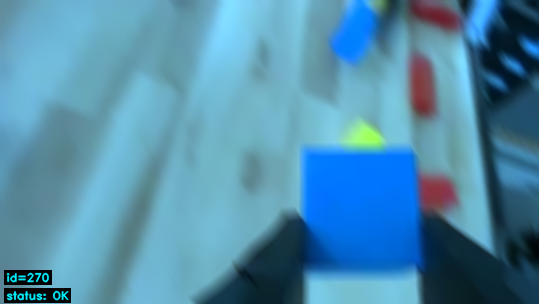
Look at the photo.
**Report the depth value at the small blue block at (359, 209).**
103 mm.

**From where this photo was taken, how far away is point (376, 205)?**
103 mm.

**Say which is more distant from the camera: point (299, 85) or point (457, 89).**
Point (457, 89).

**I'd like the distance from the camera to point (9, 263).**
267 mm.

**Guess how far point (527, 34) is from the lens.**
647 mm.

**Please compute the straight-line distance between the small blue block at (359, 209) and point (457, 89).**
457 mm.

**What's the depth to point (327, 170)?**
108 mm.

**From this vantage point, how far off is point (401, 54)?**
491 mm.

